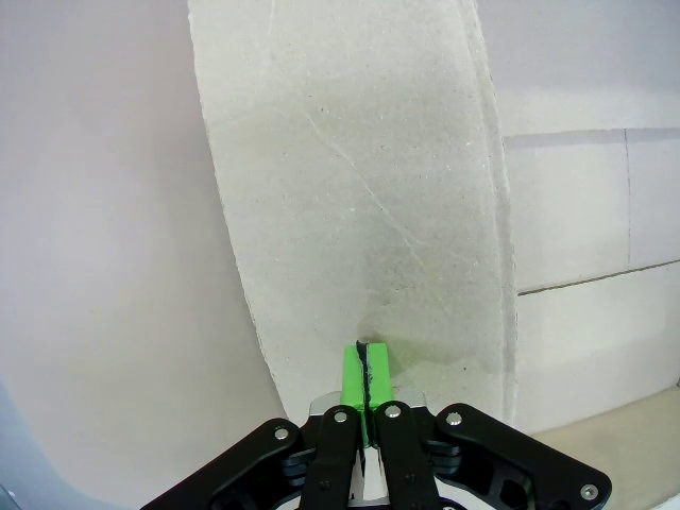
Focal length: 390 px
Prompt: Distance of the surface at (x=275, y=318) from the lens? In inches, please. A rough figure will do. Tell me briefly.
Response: The surface at (x=275, y=318) sits 6 inches from the camera.

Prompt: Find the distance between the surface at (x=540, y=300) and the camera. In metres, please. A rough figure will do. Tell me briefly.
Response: Along the camera's viewing axis, the surface at (x=540, y=300) is 0.22 metres out.

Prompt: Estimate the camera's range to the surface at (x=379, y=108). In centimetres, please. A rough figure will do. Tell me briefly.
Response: The surface at (x=379, y=108) lies at roughly 13 centimetres from the camera.

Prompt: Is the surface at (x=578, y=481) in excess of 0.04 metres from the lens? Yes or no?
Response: Yes

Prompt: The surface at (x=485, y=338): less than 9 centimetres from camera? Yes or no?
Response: No

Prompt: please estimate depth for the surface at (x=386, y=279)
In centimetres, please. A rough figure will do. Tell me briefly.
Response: Looking through the camera, the surface at (x=386, y=279) is about 15 centimetres away.

